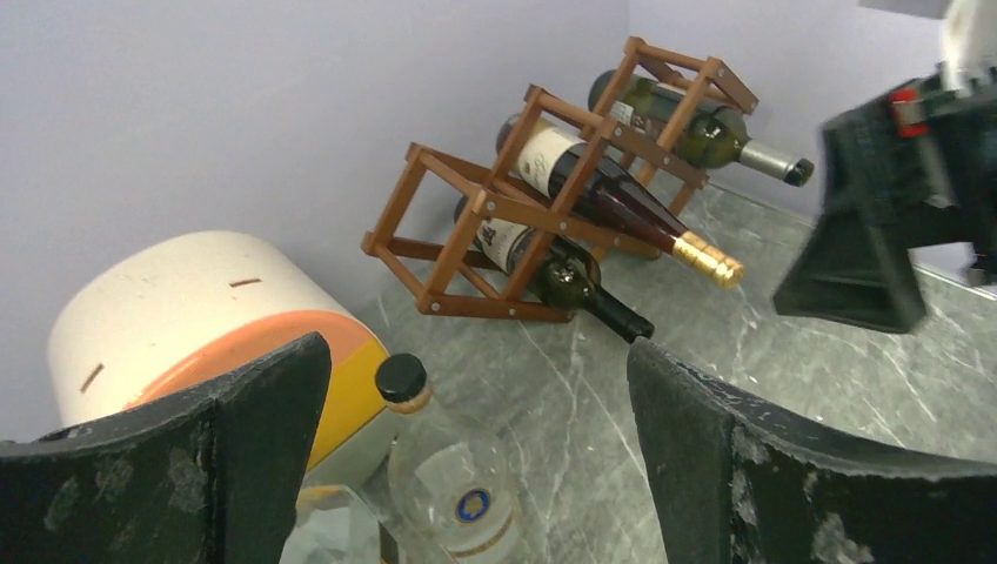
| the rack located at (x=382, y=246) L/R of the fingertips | left |
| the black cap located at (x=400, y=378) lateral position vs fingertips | 5 cm left |
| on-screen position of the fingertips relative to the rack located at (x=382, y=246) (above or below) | below |
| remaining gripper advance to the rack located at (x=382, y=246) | 28 cm |
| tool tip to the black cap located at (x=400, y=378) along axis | 6 cm |
